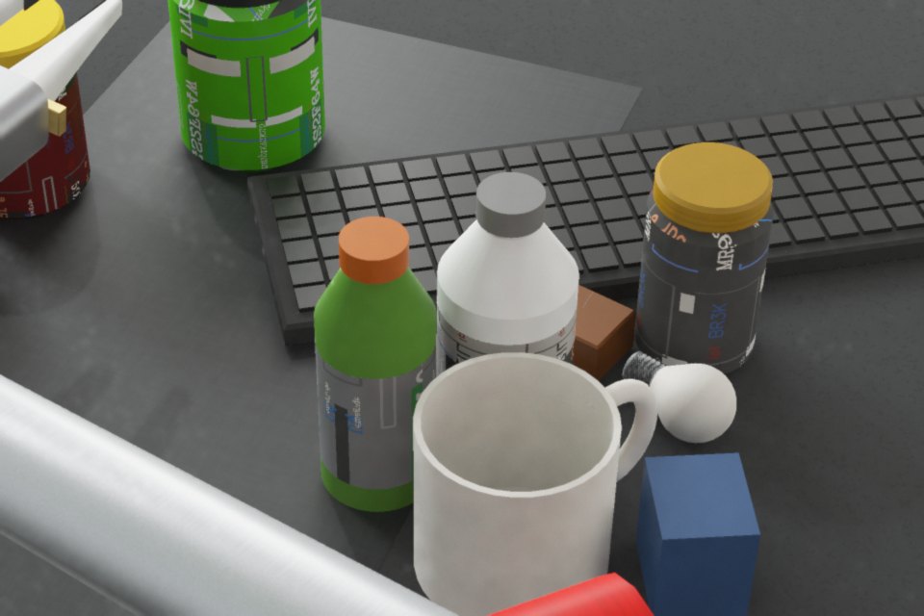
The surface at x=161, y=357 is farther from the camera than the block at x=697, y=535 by 160 mm.
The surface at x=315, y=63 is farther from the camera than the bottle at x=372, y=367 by 232 mm.
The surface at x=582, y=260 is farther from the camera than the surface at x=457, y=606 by 174 mm.
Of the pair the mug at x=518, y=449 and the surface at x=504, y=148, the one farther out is the surface at x=504, y=148.
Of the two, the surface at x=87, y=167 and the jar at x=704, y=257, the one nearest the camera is the jar at x=704, y=257.
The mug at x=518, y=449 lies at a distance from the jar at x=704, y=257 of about 127 mm.
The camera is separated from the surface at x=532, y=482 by 911 mm.
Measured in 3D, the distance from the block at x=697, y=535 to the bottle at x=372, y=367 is 156 mm.
